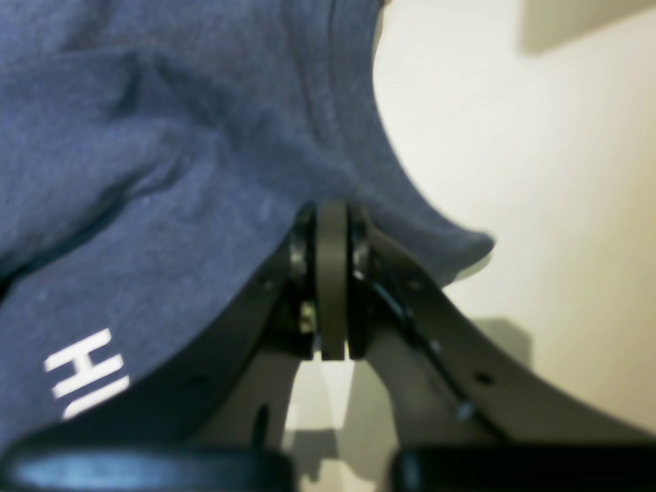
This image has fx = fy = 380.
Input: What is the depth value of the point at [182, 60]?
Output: Looking through the camera, the point at [182, 60] is about 19.0 centimetres away.
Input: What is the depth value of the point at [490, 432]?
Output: Looking through the camera, the point at [490, 432] is about 4.8 centimetres away.
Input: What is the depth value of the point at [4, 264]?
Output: Looking through the camera, the point at [4, 264] is about 20.3 centimetres away.
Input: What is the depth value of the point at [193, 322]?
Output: Looking through the camera, the point at [193, 322] is about 18.2 centimetres away.
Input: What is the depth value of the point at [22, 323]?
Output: Looking through the camera, the point at [22, 323] is about 20.3 centimetres away.
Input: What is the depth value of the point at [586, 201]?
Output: Looking through the camera, the point at [586, 201] is about 15.9 centimetres away.
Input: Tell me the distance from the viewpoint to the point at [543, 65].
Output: Judging by eye, the point at [543, 65] is 16.6 centimetres from the camera.
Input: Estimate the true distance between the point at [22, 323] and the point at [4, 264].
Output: The direct distance between the point at [22, 323] and the point at [4, 264] works out to 3.1 centimetres.
